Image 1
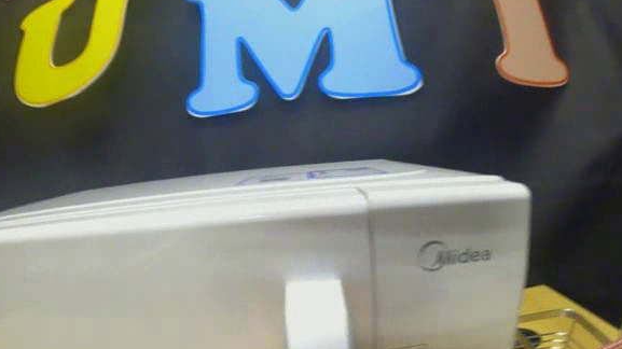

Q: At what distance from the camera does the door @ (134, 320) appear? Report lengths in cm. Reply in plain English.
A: The depth of the door @ (134, 320) is 11.4 cm.
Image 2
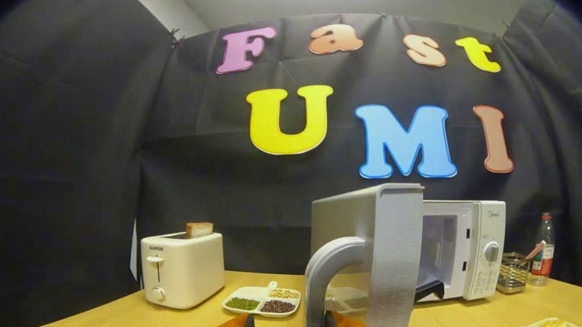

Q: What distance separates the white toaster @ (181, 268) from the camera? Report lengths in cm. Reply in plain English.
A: The picture puts the white toaster @ (181, 268) at a depth of 39.8 cm.
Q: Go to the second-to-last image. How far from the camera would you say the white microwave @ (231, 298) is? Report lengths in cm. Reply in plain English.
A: The picture puts the white microwave @ (231, 298) at a depth of 11.5 cm.
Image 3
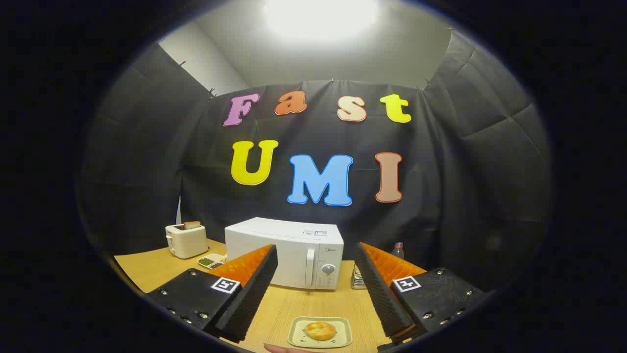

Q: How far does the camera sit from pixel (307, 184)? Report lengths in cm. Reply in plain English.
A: From where the picture was taken, pixel (307, 184) is about 81.3 cm away.
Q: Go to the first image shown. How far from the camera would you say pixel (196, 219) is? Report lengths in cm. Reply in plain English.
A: Pixel (196, 219) has a depth from the camera of 11.5 cm.
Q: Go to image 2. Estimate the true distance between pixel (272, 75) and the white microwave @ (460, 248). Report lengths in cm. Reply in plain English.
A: The straight-line distance between pixel (272, 75) and the white microwave @ (460, 248) is 89.6 cm.
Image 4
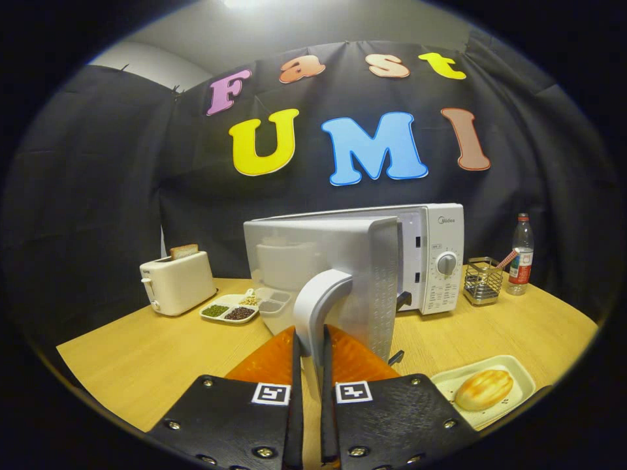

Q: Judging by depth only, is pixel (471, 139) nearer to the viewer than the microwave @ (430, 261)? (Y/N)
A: N.
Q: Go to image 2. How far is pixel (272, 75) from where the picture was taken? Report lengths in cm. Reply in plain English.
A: Seen from the camera, pixel (272, 75) lies at a depth of 94.8 cm.
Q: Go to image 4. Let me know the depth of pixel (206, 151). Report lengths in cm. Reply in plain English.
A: From the lens, pixel (206, 151) is about 77.7 cm away.
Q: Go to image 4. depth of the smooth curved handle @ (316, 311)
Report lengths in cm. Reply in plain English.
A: From where the picture was taken, the smooth curved handle @ (316, 311) is about 11.0 cm away.
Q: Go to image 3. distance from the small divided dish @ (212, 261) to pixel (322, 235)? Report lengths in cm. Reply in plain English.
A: Between the small divided dish @ (212, 261) and pixel (322, 235), the distance is 52.4 cm.
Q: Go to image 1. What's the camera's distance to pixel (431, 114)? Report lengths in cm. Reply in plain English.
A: The camera's distance to pixel (431, 114) comes out to 45.4 cm.
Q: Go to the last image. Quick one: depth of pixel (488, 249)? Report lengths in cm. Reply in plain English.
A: Judging by eye, pixel (488, 249) is 56.3 cm from the camera.
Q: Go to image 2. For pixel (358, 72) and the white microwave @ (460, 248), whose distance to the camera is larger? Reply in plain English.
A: Of pixel (358, 72) and the white microwave @ (460, 248), the more distant from the viewpoint is pixel (358, 72).
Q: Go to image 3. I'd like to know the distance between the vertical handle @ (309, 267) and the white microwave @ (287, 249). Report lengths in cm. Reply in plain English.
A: The estimated distance from the white microwave @ (287, 249) to the vertical handle @ (309, 267) is 9.2 cm.
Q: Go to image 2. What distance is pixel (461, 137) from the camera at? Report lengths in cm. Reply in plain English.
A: The range from the camera to pixel (461, 137) is 75.0 cm.
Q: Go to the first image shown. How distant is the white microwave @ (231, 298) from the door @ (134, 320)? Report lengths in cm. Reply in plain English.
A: From the door @ (134, 320) to the white microwave @ (231, 298) it is 4.3 cm.
